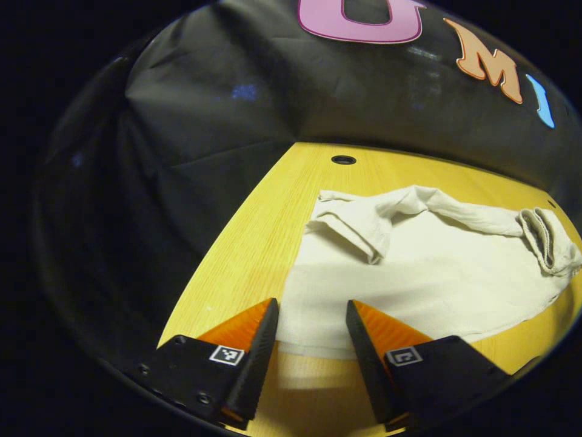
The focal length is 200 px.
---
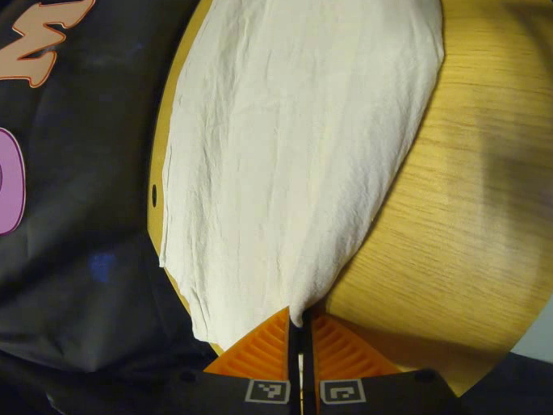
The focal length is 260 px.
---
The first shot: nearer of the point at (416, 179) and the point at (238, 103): the point at (416, 179)
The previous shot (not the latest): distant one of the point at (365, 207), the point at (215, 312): the point at (365, 207)
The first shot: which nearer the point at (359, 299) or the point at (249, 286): the point at (359, 299)
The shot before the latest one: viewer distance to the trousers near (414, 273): 0.147 m
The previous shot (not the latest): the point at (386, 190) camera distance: 0.285 m
